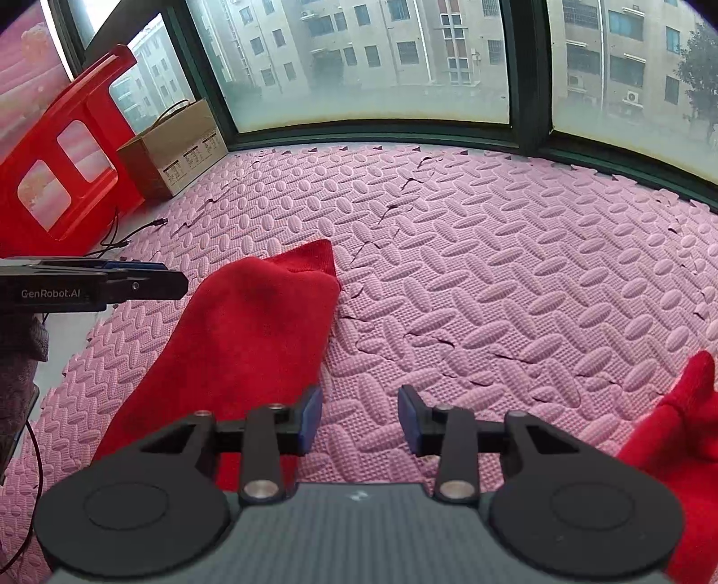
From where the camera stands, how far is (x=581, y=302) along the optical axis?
19.4cm

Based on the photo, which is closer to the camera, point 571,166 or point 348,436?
point 348,436

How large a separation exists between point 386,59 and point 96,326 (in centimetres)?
53.5

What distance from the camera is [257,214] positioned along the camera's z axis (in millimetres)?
365

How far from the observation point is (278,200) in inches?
14.78

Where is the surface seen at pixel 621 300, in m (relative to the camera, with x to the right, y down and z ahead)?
(0.189, -0.007, 0.185)

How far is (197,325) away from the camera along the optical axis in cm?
21.9

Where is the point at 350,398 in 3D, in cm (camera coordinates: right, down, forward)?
(-0.5, 5.2, 19.3)

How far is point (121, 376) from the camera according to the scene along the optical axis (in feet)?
0.818

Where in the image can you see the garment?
(673, 440)

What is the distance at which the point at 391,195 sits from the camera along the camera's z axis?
0.327m

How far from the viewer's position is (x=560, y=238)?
0.237 metres

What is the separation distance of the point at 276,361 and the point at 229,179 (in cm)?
40.3

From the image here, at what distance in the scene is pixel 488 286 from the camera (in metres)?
0.224

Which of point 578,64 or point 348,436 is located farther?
point 578,64

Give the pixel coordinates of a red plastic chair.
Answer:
[59, 148]

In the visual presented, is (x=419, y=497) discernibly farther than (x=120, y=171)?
No

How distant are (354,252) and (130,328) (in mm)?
246

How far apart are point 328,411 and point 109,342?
272 millimetres
